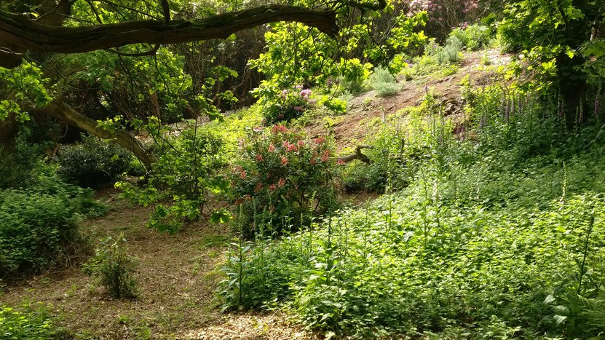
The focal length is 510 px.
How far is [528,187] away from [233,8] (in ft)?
15.5

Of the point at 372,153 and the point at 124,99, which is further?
the point at 372,153

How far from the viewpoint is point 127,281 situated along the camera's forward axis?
22.0 ft

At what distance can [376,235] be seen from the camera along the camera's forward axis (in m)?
6.27

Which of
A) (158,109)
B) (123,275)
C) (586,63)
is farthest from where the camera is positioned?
(586,63)

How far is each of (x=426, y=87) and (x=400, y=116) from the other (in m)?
1.87

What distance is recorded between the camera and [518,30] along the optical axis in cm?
620

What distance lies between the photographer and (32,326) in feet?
16.0

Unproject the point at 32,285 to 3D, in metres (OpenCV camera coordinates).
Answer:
(-4.12, 1.75, 7.37)

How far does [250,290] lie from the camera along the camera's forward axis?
19.2 feet

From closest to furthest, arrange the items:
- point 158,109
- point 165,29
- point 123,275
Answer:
point 165,29 → point 158,109 → point 123,275

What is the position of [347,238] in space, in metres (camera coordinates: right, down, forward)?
(0.54, 0.83, 6.23)

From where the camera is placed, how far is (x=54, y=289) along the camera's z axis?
23.4ft

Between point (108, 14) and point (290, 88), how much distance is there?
2174 millimetres

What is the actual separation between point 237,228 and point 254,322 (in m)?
3.91

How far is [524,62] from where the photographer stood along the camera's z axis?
12384 mm

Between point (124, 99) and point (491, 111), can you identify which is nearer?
point (124, 99)

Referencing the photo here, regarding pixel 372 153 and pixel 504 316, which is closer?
pixel 504 316

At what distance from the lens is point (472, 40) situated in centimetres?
1610

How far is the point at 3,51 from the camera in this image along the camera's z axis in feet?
12.1

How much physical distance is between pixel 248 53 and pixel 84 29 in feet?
58.1

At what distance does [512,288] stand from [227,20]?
3.17 meters

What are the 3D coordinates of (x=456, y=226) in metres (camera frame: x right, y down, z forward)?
(1.74, 0.65, 6.01)
